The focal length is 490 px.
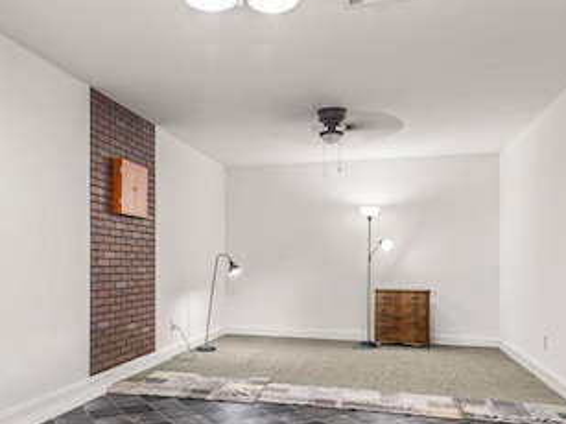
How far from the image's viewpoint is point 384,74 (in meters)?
3.97

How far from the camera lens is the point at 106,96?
424cm

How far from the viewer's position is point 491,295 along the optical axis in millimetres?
6545

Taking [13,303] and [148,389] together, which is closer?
[13,303]

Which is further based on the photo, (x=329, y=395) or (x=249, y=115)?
(x=249, y=115)

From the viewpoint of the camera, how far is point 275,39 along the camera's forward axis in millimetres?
3293

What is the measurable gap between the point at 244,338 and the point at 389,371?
8.47ft

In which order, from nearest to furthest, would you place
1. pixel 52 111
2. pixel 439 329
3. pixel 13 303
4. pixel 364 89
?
pixel 13 303, pixel 52 111, pixel 364 89, pixel 439 329

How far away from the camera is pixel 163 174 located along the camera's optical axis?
5343 millimetres

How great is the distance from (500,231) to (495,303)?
924 millimetres

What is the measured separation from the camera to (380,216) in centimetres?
695

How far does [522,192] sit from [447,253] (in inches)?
57.3

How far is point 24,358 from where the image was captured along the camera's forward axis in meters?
3.03

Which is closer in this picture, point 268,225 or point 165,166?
point 165,166

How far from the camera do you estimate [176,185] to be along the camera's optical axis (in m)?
5.67

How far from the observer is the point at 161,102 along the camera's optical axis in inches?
175

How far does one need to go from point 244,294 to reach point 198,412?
3.80 metres

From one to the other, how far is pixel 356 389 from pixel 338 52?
2.59 m

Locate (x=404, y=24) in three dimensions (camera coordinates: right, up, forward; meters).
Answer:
(0.70, 1.09, 3.19)

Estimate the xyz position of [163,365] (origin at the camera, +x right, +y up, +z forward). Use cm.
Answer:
(-124, -159, 479)

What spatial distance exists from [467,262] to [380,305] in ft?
4.19

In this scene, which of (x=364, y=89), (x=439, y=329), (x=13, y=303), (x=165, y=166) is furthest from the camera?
(x=439, y=329)

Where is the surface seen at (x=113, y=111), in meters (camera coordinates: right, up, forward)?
(-1.52, 0.87, 4.36)
